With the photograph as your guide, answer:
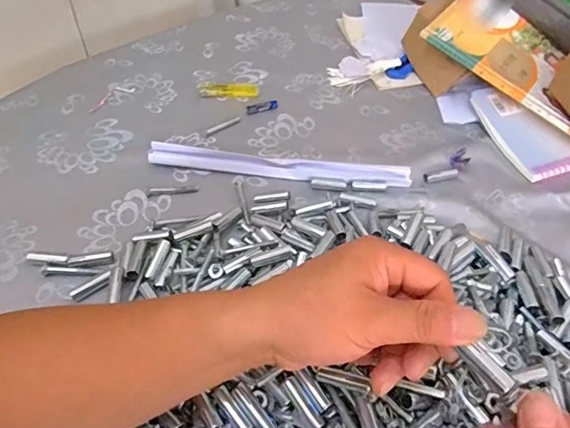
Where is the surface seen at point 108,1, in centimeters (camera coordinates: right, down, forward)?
(-45.3, -54.4, 115.6)

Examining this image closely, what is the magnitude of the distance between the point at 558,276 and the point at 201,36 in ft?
1.875

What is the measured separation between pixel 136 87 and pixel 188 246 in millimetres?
284

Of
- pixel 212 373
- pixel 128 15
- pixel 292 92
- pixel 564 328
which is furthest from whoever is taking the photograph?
pixel 128 15

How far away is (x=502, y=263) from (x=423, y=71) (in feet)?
1.072

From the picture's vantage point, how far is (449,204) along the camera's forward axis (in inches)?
19.70

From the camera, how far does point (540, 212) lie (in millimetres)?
504

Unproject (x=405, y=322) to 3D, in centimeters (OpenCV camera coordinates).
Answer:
(6.5, 5.8, 24.8)

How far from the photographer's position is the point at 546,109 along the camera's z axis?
557 mm

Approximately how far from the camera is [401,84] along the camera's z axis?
25.26 inches

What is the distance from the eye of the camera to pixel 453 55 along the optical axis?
1.889ft

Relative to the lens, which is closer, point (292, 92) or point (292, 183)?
point (292, 183)

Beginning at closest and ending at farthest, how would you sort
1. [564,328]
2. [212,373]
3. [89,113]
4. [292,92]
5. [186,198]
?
[212,373]
[564,328]
[186,198]
[89,113]
[292,92]

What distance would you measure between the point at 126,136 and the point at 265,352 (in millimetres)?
374

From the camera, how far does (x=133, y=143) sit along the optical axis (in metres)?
0.541

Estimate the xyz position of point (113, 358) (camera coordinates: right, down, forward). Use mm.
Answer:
(-100, 84, 270)

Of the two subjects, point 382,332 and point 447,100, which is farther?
point 447,100

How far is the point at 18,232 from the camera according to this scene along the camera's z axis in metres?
0.456

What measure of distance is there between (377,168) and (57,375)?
14.97 inches

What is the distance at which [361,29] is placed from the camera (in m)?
0.715

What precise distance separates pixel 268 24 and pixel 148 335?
23.60 inches

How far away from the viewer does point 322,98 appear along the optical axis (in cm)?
61.5

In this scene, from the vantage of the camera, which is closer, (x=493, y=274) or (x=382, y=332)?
(x=382, y=332)
